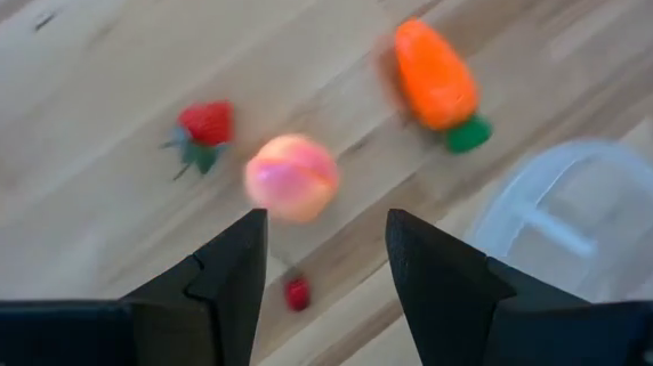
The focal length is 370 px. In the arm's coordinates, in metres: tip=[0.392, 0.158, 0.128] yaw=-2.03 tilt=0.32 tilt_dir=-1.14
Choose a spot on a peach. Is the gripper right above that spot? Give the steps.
Peach: at (292, 178)
Where the gripper would land: (284, 182)
Error right in the image ≈ 0.004 m
Error up in the image ≈ 0.002 m
Image right, in the arm's axes = (cos(yaw), sin(yaw)) = (cos(-2.03), sin(-2.03)) = (-0.443, -0.896)
Image up, in the arm's axes = (-sin(yaw), cos(yaw)) = (0.896, -0.443)
Move = error right × image right + error up × image up = 0.004 × (-0.443, -0.896) + 0.002 × (0.896, -0.443) = (0.000, -0.004) m
Target = tip + move = (0.392, 0.158) + (0.000, -0.004) = (0.392, 0.154) m
Distance to move = √(0.000² + (-0.004)²) = 0.004 m
Lined up (within 0.02 m)? 0.004 < 0.02, so yes
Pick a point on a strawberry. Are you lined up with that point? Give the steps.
Strawberry: at (204, 125)
Where the gripper would land: (284, 182)
Error right in the image ≈ -0.042 m
Error up in the image ≈ 0.031 m
Image right, in the arm's axes = (cos(yaw), sin(yaw)) = (cos(-2.03), sin(-2.03)) = (-0.443, -0.896)
Image up, in the arm's axes = (-sin(yaw), cos(yaw)) = (0.896, -0.443)
Move = error right × image right + error up × image up = -0.042 × (-0.443, -0.896) + 0.031 × (0.896, -0.443) = (0.046, 0.024) m
Target = tip + move = (0.392, 0.158) + (0.046, 0.024) = (0.438, 0.182) m
Distance to move = √(0.046² + 0.024²) = 0.052 m
Lined up (within 0.02 m)? 0.052 ≥ 0.02, so no
